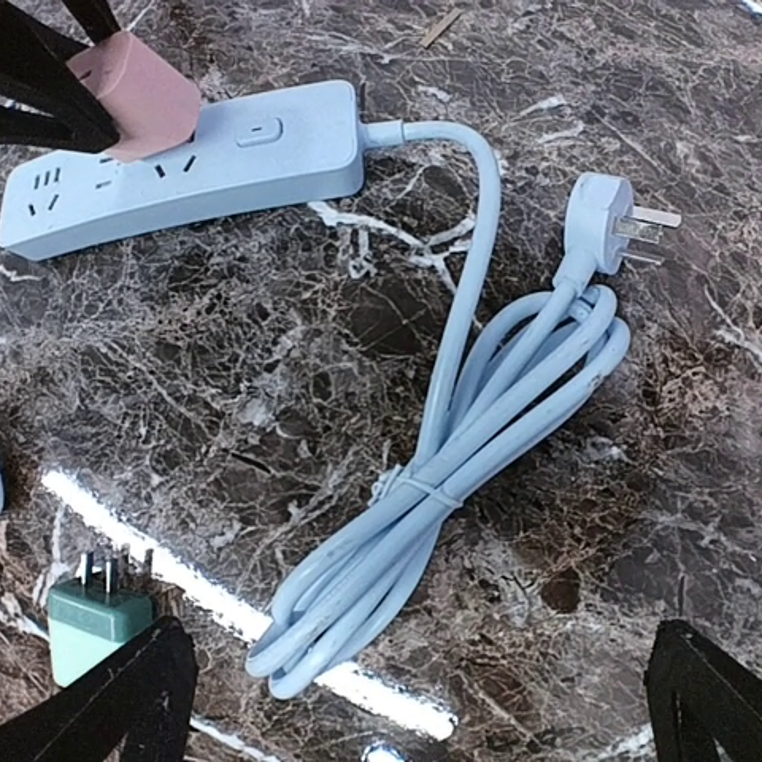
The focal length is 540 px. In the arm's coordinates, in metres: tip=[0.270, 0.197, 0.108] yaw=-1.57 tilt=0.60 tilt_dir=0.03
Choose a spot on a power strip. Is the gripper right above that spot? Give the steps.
Power strip: pixel (272, 150)
Going straight down, the gripper lands at: (431, 565)
Offset right in the image: about -0.057 m
Offset up in the image: about 0.153 m
Image right, in the arm's axes = (cos(yaw), sin(yaw)) = (cos(-1.57), sin(-1.57)) = (0.001, -1.000)
Image up, in the arm's axes = (-sin(yaw), cos(yaw)) = (1.000, 0.001)
Move = offset right * image right + offset up * image up = -0.057 * (0.001, -1.000) + 0.153 * (1.000, 0.001) = (0.153, 0.057) m
Target = tip + move = (0.270, 0.197) + (0.153, 0.057) = (0.423, 0.254) m
Length of the move = sqrt(0.153^2 + 0.057^2) = 0.163 m
Lined up (within 0.02 m)? 0.163 >= 0.02, so no
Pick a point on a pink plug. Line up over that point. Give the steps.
Pink plug: pixel (153, 102)
Going straight down, the gripper lands at: (431, 565)
Offset right in the image: about -0.090 m
Offset up in the image: about 0.154 m
Image right, in the arm's axes = (cos(yaw), sin(yaw)) = (cos(-1.57), sin(-1.57)) = (0.001, -1.000)
Image up, in the arm's axes = (-sin(yaw), cos(yaw)) = (1.000, 0.001)
Move = offset right * image right + offset up * image up = -0.090 * (0.001, -1.000) + 0.154 * (1.000, 0.001) = (0.154, 0.090) m
Target = tip + move = (0.270, 0.197) + (0.154, 0.090) = (0.424, 0.287) m
Length of the move = sqrt(0.154^2 + 0.090^2) = 0.178 m
Lined up to begin with (within 0.02 m)? 0.178 >= 0.02, so no
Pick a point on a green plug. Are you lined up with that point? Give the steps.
Green plug: pixel (92, 615)
Going straight down, the gripper lands at: (431, 565)
Offset right in the image: about -0.127 m
Offset up in the image: about -0.023 m
Image right, in the arm's axes = (cos(yaw), sin(yaw)) = (cos(-1.57), sin(-1.57)) = (0.001, -1.000)
Image up, in the arm's axes = (-sin(yaw), cos(yaw)) = (1.000, 0.001)
Move = offset right * image right + offset up * image up = -0.127 * (0.001, -1.000) + (-0.023) * (1.000, 0.001) = (-0.023, 0.127) m
Target = tip + move = (0.270, 0.197) + (-0.023, 0.127) = (0.247, 0.324) m
Length of the move = sqrt((-0.023)^2 + 0.127^2) = 0.129 m
Lined up (within 0.02 m)? 0.129 >= 0.02, so no
